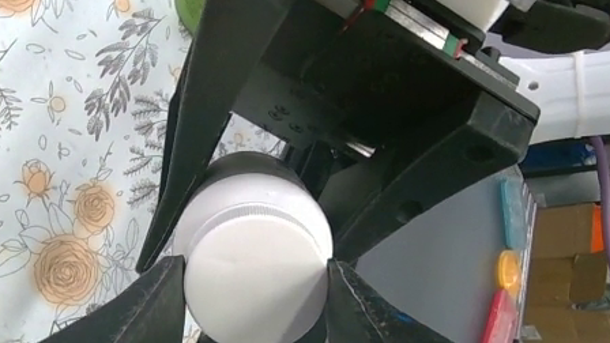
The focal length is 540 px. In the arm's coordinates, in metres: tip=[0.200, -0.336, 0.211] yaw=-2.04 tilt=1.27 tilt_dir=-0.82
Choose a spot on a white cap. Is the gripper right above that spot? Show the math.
White cap: pixel (255, 270)
Where the gripper would land: (255, 270)
Offset right in the image ~ -0.003 m
Offset up in the image ~ 0.000 m
Image right, in the arm's axes = (cos(yaw), sin(yaw)) = (cos(-2.04), sin(-2.04)) = (-0.452, -0.892)
Image up, in the arm's axes = (-sin(yaw), cos(yaw)) = (0.892, -0.452)
Move = offset right * image right + offset up * image up = -0.003 * (-0.452, -0.892) + 0.000 * (0.892, -0.452) = (0.001, 0.003) m
Target = tip + move = (0.200, -0.336) + (0.001, 0.003) = (0.201, -0.333) m
Length of the move = sqrt(0.001**2 + 0.003**2) = 0.003 m
Lined up (within 0.02 m)? 0.003 < 0.02, so yes
